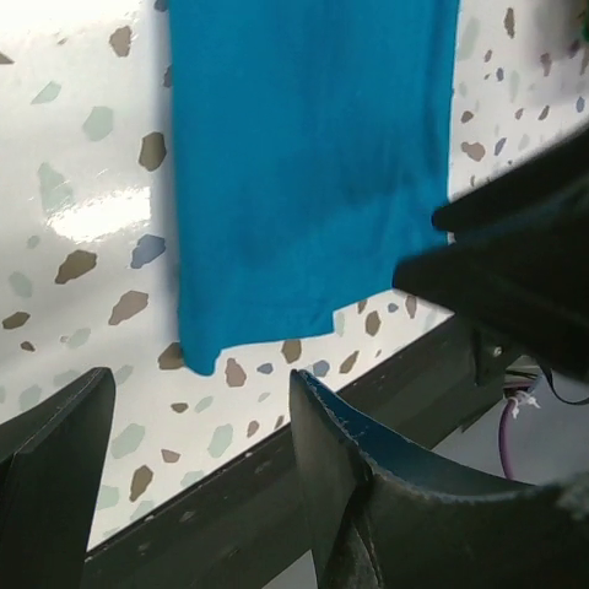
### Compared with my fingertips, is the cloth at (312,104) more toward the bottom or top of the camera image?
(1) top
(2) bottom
(1) top

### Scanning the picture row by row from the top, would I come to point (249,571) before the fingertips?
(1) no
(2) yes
(1) no

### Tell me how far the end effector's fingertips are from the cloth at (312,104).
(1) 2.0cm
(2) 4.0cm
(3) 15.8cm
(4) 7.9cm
(3) 15.8cm

